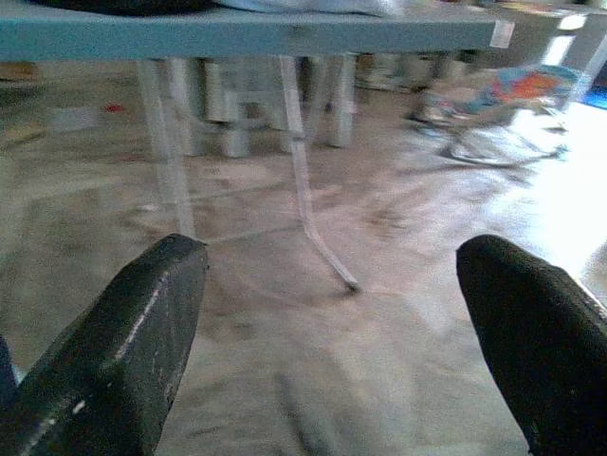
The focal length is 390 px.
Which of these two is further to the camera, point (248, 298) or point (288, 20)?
point (248, 298)

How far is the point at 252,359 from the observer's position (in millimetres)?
915

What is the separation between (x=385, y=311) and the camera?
1.04 metres

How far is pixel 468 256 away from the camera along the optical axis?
0.317 ft

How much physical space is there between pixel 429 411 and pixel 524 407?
2.935ft

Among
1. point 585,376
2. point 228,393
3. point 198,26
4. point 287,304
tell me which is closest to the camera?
point 585,376

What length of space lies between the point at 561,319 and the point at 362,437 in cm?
86.4

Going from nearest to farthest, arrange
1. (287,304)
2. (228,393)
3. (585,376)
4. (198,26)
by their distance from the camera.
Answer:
1. (585,376)
2. (198,26)
3. (228,393)
4. (287,304)

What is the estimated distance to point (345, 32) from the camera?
525mm

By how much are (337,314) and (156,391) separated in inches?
38.65

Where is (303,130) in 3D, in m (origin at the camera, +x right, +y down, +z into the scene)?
(-0.003, -0.245, 1.026)

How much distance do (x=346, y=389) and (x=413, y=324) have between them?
26.3 centimetres

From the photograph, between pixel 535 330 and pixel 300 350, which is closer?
pixel 535 330

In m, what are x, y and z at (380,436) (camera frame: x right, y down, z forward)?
(0.161, 0.449, 0.810)

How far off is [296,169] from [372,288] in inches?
15.68

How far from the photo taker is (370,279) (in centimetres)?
112.7

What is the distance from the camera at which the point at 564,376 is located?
64mm

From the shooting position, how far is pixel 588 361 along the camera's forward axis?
60 millimetres

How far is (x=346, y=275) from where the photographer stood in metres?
1.07

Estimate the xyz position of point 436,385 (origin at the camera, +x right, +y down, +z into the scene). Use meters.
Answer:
(0.308, 0.376, 0.893)

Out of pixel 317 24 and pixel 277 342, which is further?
pixel 277 342

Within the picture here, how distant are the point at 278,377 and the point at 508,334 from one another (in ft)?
2.89

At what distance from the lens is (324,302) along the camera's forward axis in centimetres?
105.2
